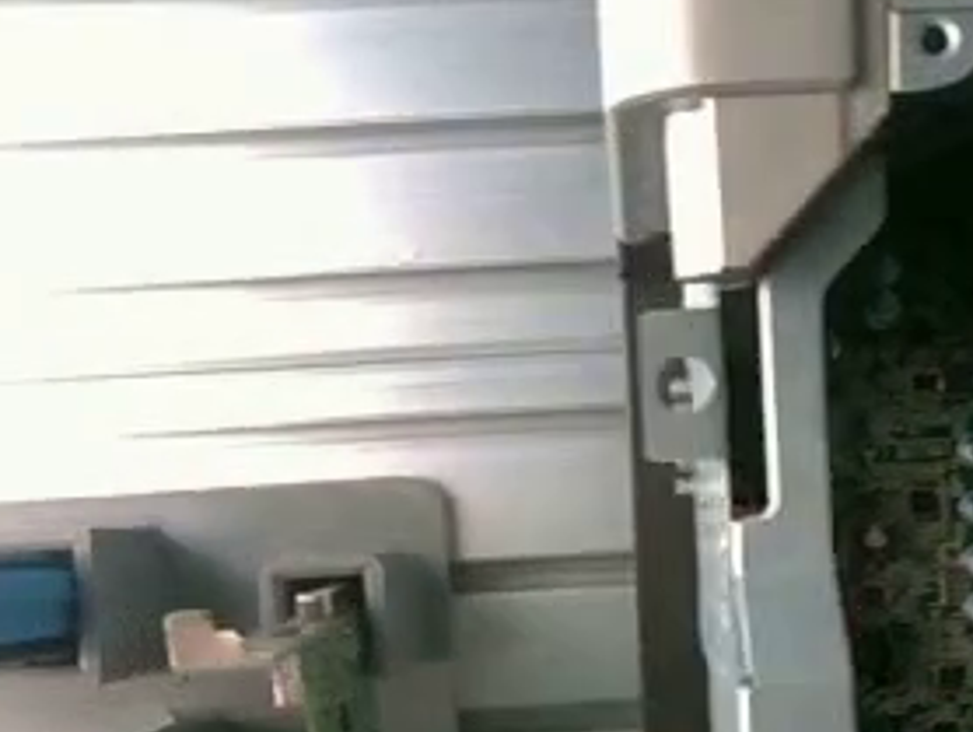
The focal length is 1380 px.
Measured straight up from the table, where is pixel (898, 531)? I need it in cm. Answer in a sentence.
Measured up from the table, pixel (898, 531) is at 1.6 cm.
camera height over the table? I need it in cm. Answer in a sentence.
The lens's height over the table is 37.4 cm.
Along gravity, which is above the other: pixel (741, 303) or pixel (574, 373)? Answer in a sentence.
Of pixel (741, 303) and pixel (574, 373), pixel (741, 303) is higher.
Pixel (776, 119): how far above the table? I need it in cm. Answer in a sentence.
Pixel (776, 119) is 16.5 cm above the table.
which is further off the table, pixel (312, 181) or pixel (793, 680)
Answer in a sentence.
The one that's higher is pixel (793, 680).
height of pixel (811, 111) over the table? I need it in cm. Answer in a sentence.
Measured up from the table, pixel (811, 111) is at 16.5 cm.
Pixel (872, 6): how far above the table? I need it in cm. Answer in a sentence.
Relative to the table, the height of pixel (872, 6) is 16.5 cm.
